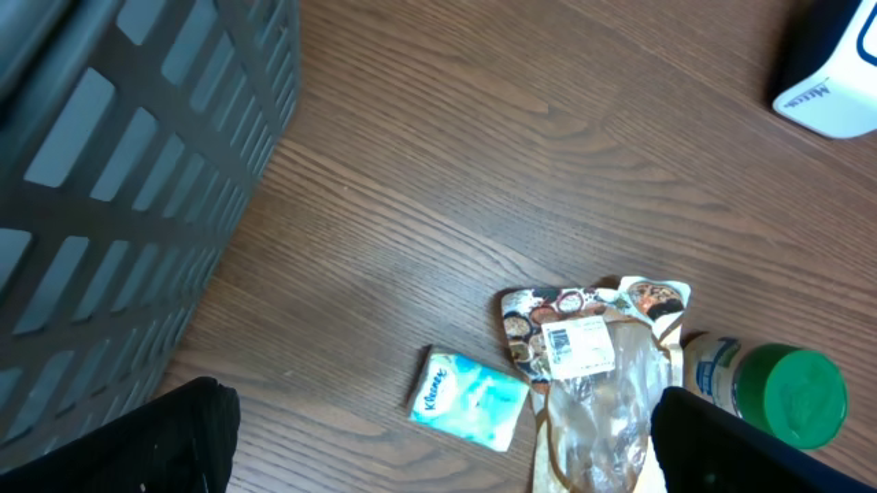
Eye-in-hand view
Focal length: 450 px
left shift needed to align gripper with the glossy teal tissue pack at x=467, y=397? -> No
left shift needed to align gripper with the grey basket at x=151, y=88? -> Yes
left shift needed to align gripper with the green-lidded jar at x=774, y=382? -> No
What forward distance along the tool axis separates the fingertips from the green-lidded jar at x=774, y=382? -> Around 15.0 cm
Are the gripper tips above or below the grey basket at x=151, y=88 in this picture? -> Below
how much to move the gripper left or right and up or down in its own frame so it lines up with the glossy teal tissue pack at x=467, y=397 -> Right 2.0 cm; down 15.8 cm
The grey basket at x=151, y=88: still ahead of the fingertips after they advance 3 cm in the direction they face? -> Yes
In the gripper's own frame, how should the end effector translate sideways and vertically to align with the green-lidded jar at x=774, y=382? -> Right 22.0 cm; down 13.4 cm
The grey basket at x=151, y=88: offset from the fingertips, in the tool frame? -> Left 8.2 cm; up 5.8 cm; forward 6.3 cm
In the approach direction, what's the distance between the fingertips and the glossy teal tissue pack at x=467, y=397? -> Around 16.1 cm
